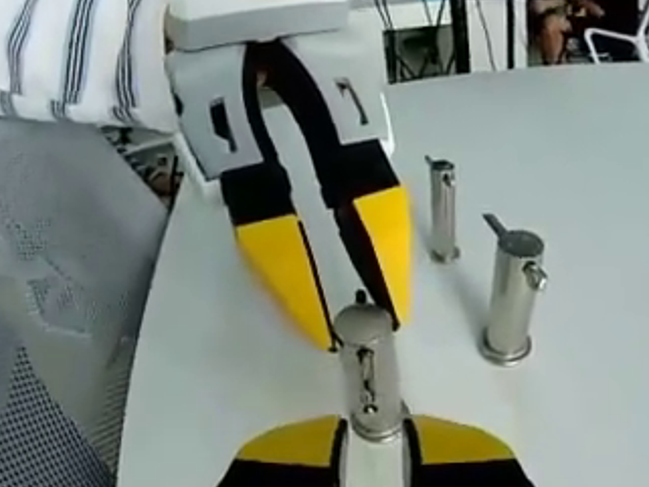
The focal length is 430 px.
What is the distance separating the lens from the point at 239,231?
139 mm

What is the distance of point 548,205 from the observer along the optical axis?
28.4 centimetres

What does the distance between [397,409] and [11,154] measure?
1.004ft

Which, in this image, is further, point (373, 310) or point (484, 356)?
point (484, 356)

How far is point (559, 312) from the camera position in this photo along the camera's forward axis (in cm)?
20.3

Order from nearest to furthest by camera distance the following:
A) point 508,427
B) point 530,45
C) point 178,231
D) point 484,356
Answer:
1. point 508,427
2. point 484,356
3. point 178,231
4. point 530,45

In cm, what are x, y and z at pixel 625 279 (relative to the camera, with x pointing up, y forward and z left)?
(-2.3, 20.8, -17.7)

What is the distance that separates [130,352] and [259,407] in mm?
134

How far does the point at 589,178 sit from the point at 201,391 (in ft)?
1.07

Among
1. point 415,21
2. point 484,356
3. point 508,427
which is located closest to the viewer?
point 508,427

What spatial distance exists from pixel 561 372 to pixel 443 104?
1.295 feet

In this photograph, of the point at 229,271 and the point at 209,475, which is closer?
the point at 209,475

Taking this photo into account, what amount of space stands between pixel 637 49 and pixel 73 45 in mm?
2379

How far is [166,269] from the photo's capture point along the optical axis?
0.30m

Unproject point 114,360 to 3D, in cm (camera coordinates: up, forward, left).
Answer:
(-8.0, 25.9, 14.3)

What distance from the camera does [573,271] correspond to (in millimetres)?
225

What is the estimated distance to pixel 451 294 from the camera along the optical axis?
23.2 cm

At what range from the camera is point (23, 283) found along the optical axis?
22.7 cm

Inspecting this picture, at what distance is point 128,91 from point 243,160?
138 millimetres

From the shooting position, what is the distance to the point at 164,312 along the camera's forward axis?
0.26 metres

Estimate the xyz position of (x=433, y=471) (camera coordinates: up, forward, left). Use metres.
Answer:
(-0.049, 0.080, -0.022)

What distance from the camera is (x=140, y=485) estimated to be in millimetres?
161

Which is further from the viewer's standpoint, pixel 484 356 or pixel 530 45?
pixel 530 45
